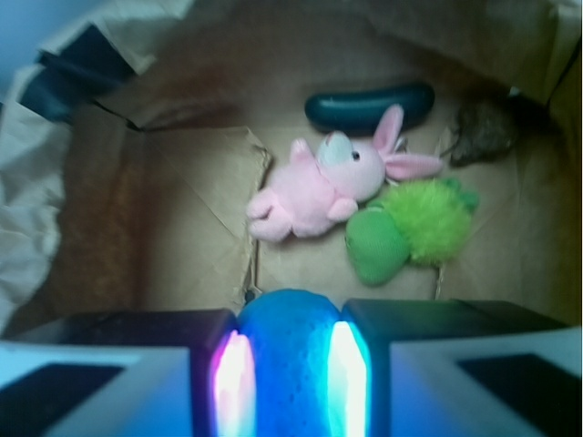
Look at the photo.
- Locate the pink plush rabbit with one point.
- (x=319, y=187)
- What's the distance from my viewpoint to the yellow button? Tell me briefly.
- This image doesn't seem to have a yellow button in it.
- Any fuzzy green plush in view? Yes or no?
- Yes.
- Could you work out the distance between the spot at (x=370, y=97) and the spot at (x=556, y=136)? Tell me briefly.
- It's about 97 mm.
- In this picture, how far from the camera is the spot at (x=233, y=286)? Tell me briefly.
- Roughly 188 mm.
